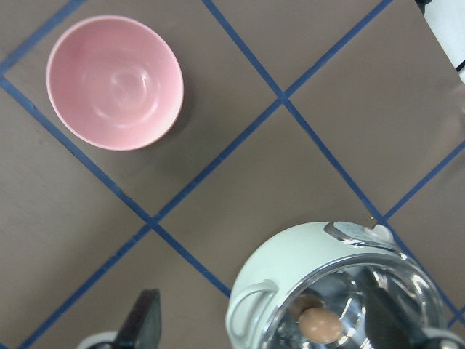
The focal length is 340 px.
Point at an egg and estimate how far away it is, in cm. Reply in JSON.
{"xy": [320, 325], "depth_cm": 42.1}
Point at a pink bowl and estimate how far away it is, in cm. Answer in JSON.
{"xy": [115, 89], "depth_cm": 39.0}
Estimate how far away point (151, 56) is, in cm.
37.3
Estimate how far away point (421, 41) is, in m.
0.481
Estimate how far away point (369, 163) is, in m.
0.492
